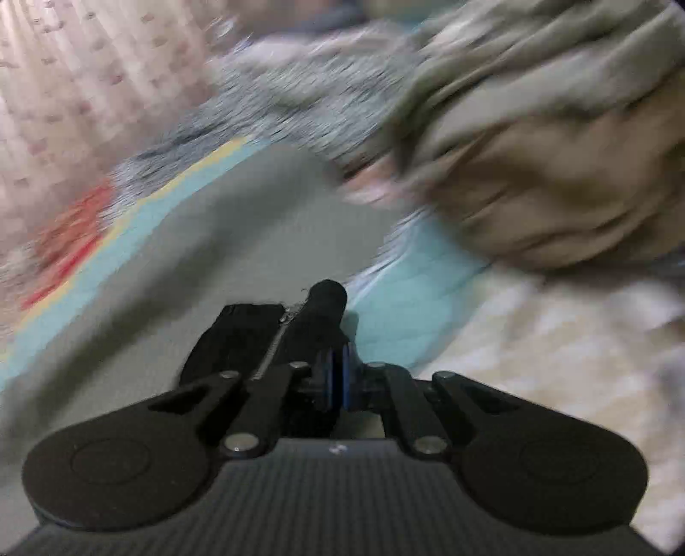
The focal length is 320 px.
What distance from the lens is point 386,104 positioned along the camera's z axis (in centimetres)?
41.1

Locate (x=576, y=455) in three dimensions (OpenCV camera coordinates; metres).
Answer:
(0.047, 0.035, 0.042)

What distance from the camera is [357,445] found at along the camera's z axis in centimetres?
5.7

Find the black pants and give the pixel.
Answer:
[274, 334]

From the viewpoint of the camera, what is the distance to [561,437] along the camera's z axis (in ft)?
0.161

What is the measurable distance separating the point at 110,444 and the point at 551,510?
3.19 inches

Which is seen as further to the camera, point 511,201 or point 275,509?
point 511,201

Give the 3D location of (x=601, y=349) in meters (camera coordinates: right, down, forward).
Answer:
(0.185, 0.051, 0.162)

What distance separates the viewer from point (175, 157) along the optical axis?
2.027 feet

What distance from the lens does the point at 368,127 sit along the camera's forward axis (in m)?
0.416

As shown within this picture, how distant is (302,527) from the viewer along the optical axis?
36 millimetres

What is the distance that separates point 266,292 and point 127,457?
25.4cm

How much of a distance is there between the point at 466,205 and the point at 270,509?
0.764ft

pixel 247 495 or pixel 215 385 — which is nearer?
pixel 247 495

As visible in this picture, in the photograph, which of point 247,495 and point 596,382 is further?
point 596,382

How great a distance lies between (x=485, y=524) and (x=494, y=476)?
12 millimetres

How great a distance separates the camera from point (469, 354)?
210 millimetres

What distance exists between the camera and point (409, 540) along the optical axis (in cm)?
3.3
